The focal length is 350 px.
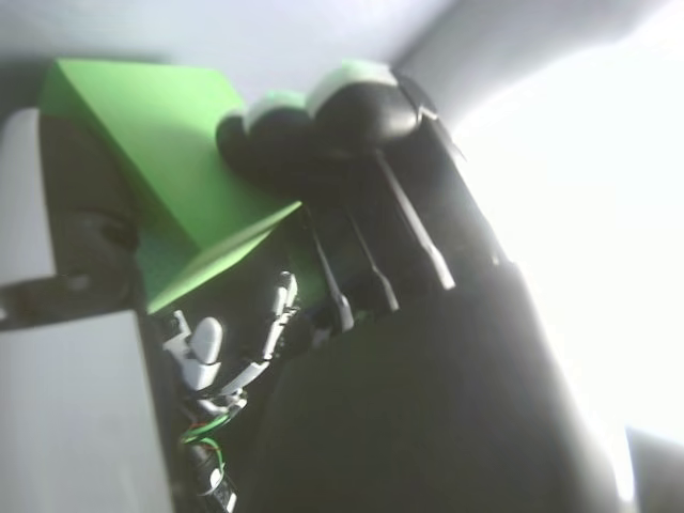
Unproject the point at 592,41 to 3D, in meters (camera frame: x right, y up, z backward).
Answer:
(0.202, 0.207, -0.308)

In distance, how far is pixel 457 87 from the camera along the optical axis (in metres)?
0.41

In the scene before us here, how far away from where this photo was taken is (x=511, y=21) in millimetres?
333

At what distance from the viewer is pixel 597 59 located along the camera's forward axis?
31.5 centimetres

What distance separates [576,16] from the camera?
30.1 cm

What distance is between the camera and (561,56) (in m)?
0.33

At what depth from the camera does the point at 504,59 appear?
1.176 ft

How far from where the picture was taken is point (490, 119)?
0.42m

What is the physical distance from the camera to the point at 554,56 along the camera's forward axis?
332mm

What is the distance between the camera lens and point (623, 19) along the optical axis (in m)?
0.28
